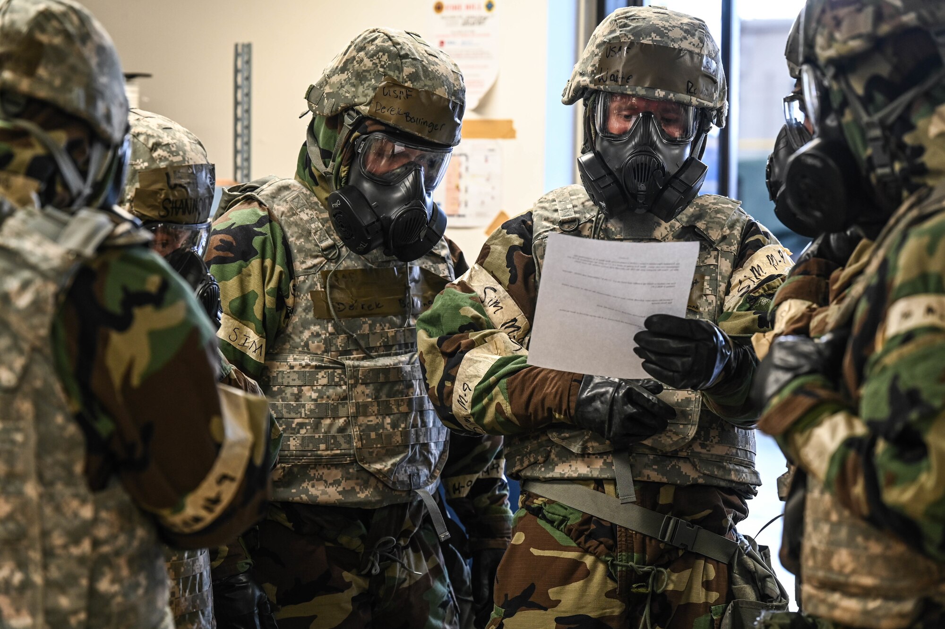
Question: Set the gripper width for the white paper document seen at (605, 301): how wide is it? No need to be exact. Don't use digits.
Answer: Twenty-six centimetres.

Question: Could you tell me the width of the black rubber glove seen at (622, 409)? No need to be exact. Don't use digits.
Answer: Eleven centimetres.

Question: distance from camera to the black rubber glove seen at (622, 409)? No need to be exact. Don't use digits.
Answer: Two hundred twenty-six centimetres.

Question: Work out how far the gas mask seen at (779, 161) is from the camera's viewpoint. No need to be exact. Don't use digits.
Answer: Two hundred thirty-eight centimetres.

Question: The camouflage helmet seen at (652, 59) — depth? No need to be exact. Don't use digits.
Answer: Two hundred forty-one centimetres.

